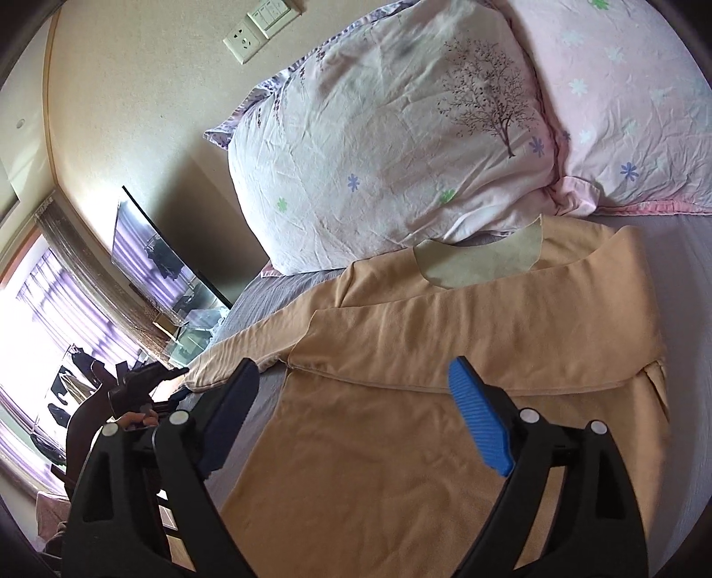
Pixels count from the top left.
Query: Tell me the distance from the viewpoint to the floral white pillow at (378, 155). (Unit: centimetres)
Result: Roughly 29.5 cm from the viewpoint.
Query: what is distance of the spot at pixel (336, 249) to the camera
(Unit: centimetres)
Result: It's about 41.3 cm away.
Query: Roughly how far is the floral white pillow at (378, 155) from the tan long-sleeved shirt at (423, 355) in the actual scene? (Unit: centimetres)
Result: My estimate is 23.0 cm.
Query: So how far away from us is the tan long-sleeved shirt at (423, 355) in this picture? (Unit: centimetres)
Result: The depth is 26.0 cm.
